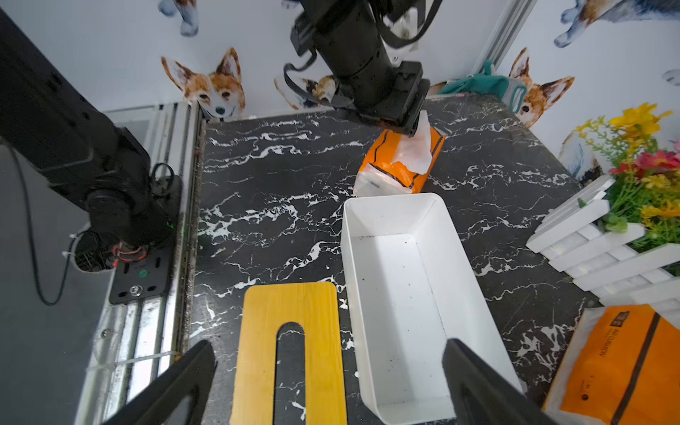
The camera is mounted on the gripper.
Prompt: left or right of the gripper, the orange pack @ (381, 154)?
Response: right

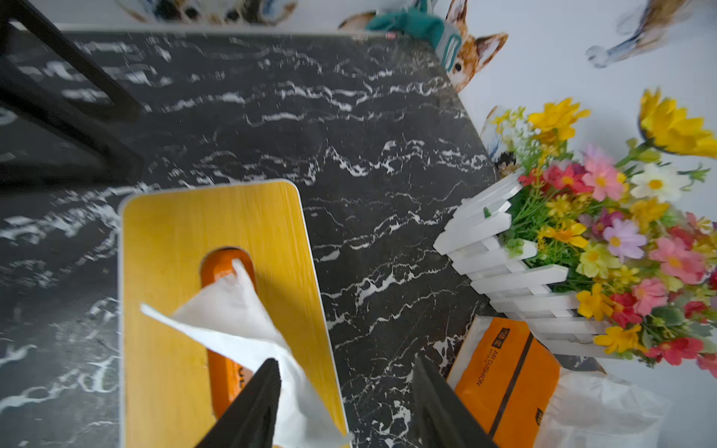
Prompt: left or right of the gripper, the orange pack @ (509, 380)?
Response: right

